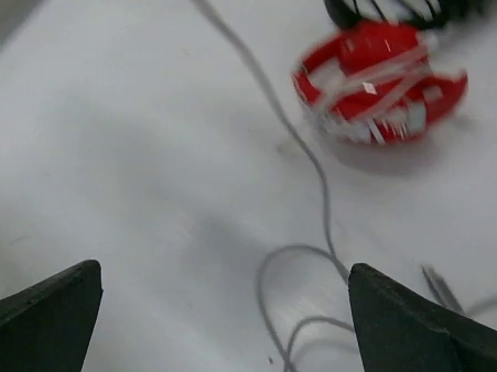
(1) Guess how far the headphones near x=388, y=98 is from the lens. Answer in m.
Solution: 0.351m.
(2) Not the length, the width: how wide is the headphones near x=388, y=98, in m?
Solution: 0.119m.
